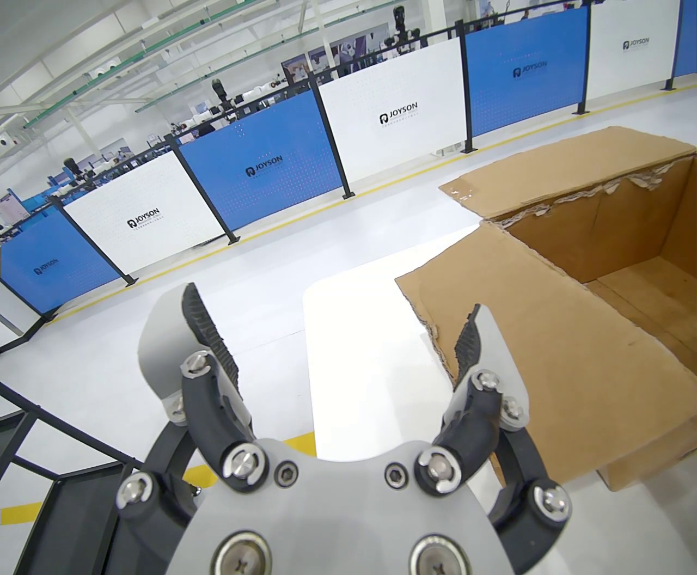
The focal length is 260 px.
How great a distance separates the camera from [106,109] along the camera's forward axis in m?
5.675

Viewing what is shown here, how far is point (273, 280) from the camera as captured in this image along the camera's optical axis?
198.8cm

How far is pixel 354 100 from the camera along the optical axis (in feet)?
7.634

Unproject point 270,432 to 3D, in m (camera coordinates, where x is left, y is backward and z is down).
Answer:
(0.295, -1.135, 0.615)

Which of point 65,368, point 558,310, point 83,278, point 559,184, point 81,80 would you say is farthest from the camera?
point 81,80

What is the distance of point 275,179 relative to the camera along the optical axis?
8.621ft

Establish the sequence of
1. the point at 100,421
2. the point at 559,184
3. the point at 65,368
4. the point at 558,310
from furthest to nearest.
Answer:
1. the point at 65,368
2. the point at 100,421
3. the point at 559,184
4. the point at 558,310

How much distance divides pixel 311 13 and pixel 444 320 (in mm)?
8100

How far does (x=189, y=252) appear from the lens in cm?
298.7

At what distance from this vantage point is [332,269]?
6.095 feet

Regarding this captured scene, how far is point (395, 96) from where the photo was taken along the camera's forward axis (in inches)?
92.34

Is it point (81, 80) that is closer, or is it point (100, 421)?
point (100, 421)

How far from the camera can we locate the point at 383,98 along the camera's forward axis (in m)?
2.346

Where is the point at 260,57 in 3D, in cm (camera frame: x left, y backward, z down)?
(180.5, -574.5, -544.5)

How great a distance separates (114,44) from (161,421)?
8745 millimetres

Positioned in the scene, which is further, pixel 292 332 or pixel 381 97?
pixel 381 97

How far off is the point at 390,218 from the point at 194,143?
1930 millimetres

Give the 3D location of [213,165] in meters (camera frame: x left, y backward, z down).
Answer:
(1.202, -2.463, -1.225)

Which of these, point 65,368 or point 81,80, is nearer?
point 65,368

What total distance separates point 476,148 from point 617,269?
3.015m

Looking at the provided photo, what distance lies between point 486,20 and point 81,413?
430.2cm

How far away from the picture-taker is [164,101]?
5796 mm

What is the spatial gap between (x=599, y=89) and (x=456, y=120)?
1754 millimetres
